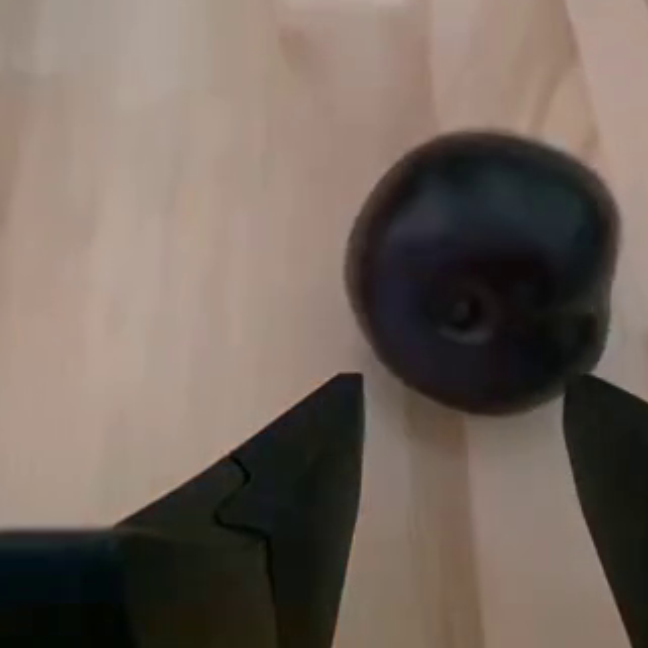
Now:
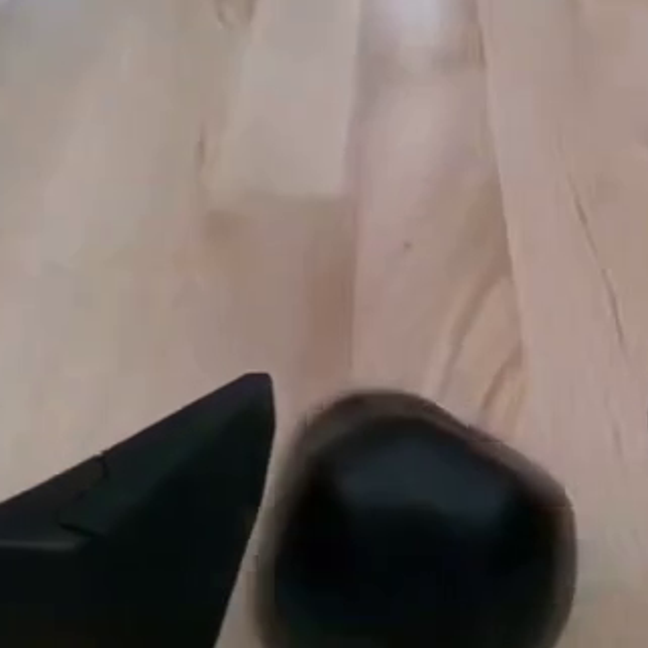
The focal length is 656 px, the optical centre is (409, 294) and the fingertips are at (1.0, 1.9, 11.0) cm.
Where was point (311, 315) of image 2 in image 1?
[396, 121]
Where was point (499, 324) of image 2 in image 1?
[573, 109]
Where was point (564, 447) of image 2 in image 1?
[642, 216]
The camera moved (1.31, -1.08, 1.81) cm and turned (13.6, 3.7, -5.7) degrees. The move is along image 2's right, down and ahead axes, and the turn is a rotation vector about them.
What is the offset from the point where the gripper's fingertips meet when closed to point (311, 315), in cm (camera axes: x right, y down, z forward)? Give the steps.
Match in image 1: (396, 121)
Lens distortion: small
With the camera's turn undone = (396, 121) rotated by (-13.6, -3.7, 5.7) degrees = (364, 278)
Disparity in x = 364 − 311 = 53 px
Pixels from centre = 364 − 409 = -45 px
Depth = (focal length × move right − pixels from centre × move ahead) / disparity = (656 × 1.31 − (-45) × 1.81) / 53 = (859.36 − (-81.45)) / 53 = 940.81 / 53 = 17.8 cm
Right of the camera = (x − centre x) × depth / focal length = (311 − 409) × 17.8 / 656 = -2.7 cm
Down from the camera = (y − centre y) × depth / focal length = (315 − 294) × 17.8 / 656 = 0.6 cm
From the fingertips = (right, down, depth) − fingertips = (-2.7, 0.6, 17.8) − (1.0, 1.9, 11.0) = (-3.7, -1.3, 6.8) cm
If I closed now, would that point be between the fingertips? no
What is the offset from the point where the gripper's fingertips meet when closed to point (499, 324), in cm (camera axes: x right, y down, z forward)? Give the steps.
Match in image 1: (573, 109)
Lens distortion: small
With the camera's turn undone = (573, 109) rotated by (-13.6, -3.7, 5.7) degrees = (533, 285)
Disparity in y = 285 − 324 = -39 px
Pixels from centre = 285 − 294 = -9 px
Depth = (focal length × move down − pixels from centre × move ahead) / disparity = (656 × (-1.08) − (-9) × 1.81) / (-39) = (-708.48 − (-16.29)) / (-39) = -692.19 / (-39) = 17.7 cm
Right of the camera = (x − centre x) × depth / focal length = (499 − 409) × 17.7 / 656 = 2.4 cm
Down from the camera = (y − centre y) × depth / focal length = (324 − 294) × 17.7 / 656 = 0.8 cm
From the fingertips = (right, down, depth) − fingertips = (2.4, 0.8, 17.7) − (1.0, 1.9, 11.0) = (1.4, -1.1, 6.7) cm
If I closed now, would that point be between the fingertips? no
